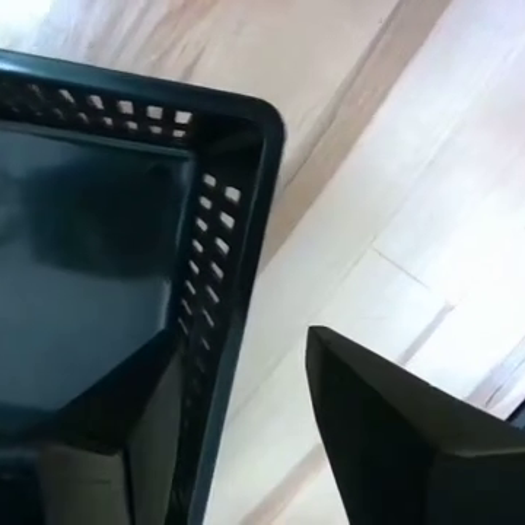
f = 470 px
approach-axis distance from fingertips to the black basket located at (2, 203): 6 cm
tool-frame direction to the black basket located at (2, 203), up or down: Up
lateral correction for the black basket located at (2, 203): Left
